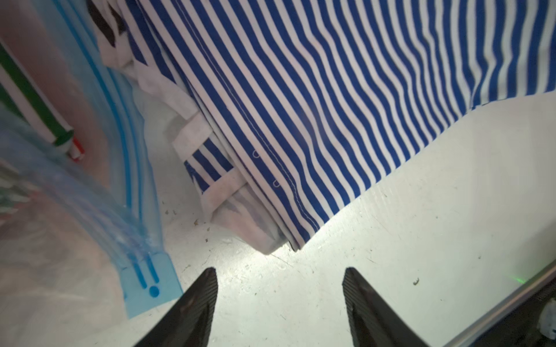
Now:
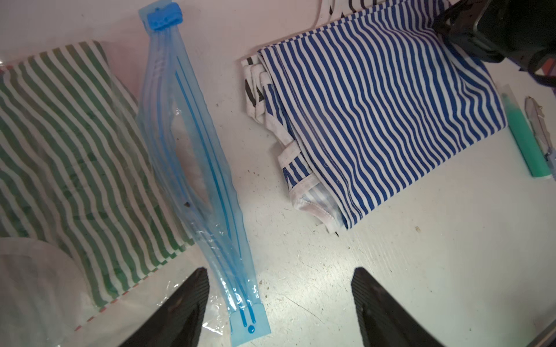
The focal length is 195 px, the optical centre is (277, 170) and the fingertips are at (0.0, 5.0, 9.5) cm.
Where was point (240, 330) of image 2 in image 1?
[138, 294]
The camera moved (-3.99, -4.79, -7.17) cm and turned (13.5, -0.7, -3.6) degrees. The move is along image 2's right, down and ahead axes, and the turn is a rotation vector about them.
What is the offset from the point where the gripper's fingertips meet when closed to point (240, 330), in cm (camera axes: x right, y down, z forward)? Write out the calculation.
Match in image 1: (138, 294)
Lens distortion: small
With the camera's turn undone = (138, 294) rotated by (-13.5, 0.7, 3.6) degrees = (103, 358)
Disparity in x = 103 - 240 = -137 px
Pixels from centre = 103 - 277 = -174 px
Depth = (focal length · move right - pixels from centre · move ahead) / disparity = (195 · (-3.99) - (-174) · (-7.17)) / (-137) = (-778.05 - 1247.58) / (-137) = -2025.63 / (-137) = 14.8 cm
Right of the camera ≈ -2.9 cm
Down from the camera ≈ 11.4 cm
Offset = (right, down, depth) - fingertips = (-2.9, 11.4, 14.8) - (0.0, 5.0, 9.5) = (-2.9, 6.4, 5.3) cm
If I closed now, would that point be between the fingertips? no
